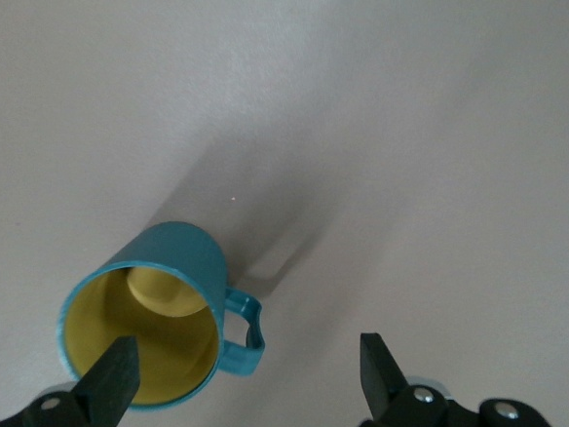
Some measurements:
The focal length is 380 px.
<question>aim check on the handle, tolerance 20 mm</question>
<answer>nope</answer>
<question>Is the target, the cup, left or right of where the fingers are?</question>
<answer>left</answer>
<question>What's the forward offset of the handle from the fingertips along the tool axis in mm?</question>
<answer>approximately 52 mm</answer>
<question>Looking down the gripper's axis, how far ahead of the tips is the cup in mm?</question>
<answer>approximately 112 mm</answer>
